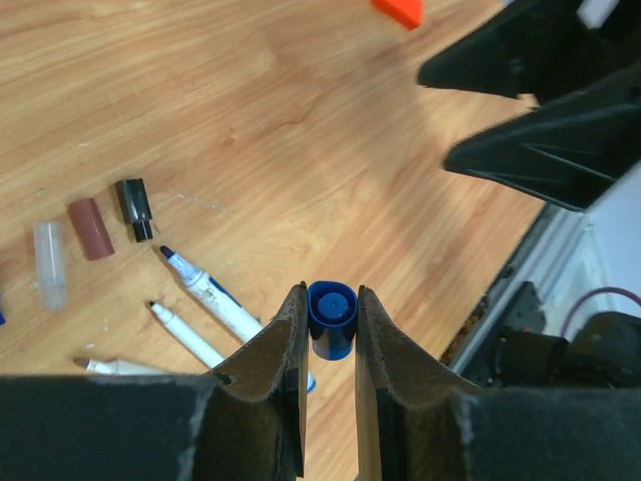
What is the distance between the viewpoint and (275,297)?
0.973 feet

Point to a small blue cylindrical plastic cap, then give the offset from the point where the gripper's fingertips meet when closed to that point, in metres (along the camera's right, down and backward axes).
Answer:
(332, 319), offset (-0.002, 0.004, 0.023)

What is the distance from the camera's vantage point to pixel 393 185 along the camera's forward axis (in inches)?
14.61

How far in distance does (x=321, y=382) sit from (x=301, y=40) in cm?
25.0

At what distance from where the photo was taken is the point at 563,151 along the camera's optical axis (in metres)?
0.196

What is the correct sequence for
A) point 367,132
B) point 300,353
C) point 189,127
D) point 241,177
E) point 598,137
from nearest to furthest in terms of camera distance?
point 300,353 < point 598,137 < point 189,127 < point 241,177 < point 367,132

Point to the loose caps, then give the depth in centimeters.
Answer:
[91, 228], 22.3 centimeters

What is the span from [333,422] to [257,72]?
0.839 feet

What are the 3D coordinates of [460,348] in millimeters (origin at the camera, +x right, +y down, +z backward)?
(139, 107, -424)

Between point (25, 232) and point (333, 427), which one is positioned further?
point (333, 427)

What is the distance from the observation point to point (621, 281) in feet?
2.156

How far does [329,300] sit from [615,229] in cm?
65.5

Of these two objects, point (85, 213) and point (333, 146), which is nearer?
point (85, 213)

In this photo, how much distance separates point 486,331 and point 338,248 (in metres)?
0.216

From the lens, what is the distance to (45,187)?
21.8 cm

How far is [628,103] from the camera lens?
169 mm

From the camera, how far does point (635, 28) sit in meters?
0.198

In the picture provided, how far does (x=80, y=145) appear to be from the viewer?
8.98 inches

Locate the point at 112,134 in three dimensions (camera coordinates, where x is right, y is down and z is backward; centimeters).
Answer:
(-11.2, -5.7, -23.8)
